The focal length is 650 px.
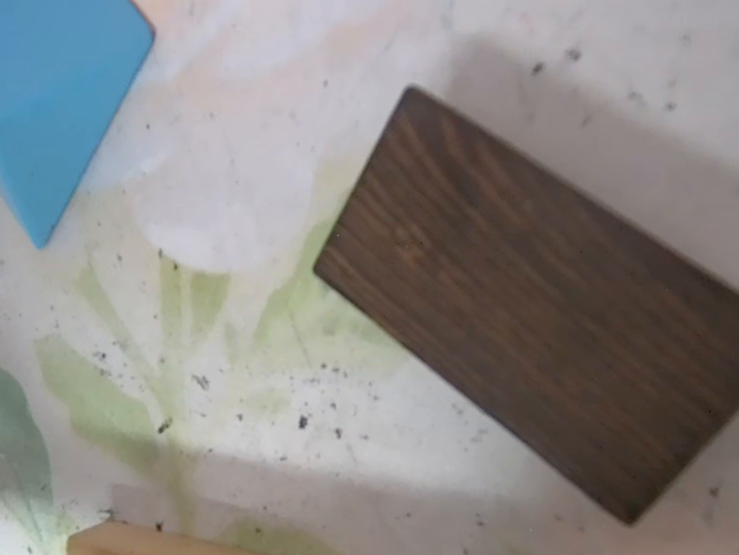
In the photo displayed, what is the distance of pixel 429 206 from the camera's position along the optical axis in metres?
0.100

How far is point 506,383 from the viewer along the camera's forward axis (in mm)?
94

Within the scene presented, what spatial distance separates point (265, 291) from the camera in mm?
130

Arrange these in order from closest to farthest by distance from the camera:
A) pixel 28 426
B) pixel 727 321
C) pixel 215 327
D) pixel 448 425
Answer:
pixel 727 321 → pixel 448 425 → pixel 215 327 → pixel 28 426

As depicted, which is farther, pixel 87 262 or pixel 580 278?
pixel 87 262

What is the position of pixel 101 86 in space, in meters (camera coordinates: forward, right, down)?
(0.139, -0.055, -0.035)

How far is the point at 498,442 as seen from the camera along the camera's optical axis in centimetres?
10.9

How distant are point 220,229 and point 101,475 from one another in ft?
0.214

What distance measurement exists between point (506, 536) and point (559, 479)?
1.3 cm

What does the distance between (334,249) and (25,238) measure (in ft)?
0.318

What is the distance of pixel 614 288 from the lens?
8.9 centimetres

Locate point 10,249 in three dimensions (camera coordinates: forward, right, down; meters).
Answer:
(0.163, -0.092, -0.006)

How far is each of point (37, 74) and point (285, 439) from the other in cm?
8.2

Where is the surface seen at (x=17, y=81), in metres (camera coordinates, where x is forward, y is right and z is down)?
(0.130, -0.068, -0.034)

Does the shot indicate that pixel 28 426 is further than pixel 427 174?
Yes

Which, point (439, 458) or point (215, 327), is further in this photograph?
point (215, 327)

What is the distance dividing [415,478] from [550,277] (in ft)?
0.141

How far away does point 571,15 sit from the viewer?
10.8cm

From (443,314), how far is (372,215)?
1.8cm

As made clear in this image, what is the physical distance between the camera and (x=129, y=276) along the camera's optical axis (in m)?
0.145

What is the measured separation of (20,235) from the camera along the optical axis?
0.529 feet

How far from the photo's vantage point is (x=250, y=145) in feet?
0.433

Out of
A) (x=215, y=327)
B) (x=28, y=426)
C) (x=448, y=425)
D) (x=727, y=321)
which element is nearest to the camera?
(x=727, y=321)
